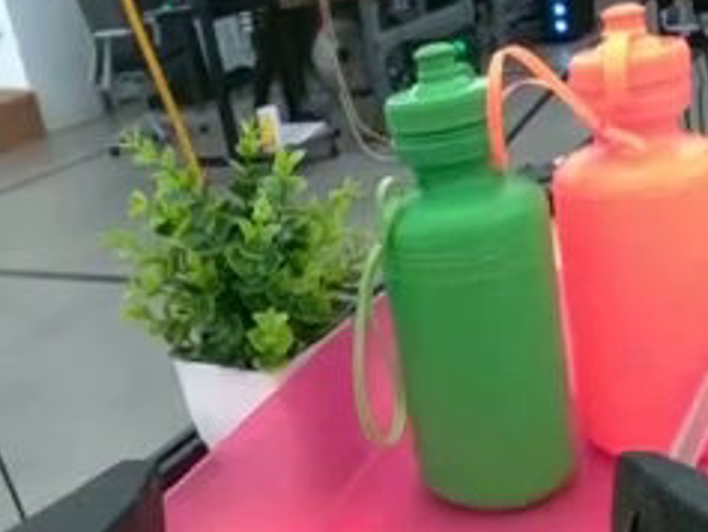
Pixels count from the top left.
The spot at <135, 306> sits forty-six centimetres from the camera.
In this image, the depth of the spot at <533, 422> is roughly forty-one centimetres.
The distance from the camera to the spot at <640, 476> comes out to ten centimetres.
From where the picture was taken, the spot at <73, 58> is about five hundred ninety centimetres away.
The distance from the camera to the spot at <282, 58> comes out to four hundred twenty-two centimetres.
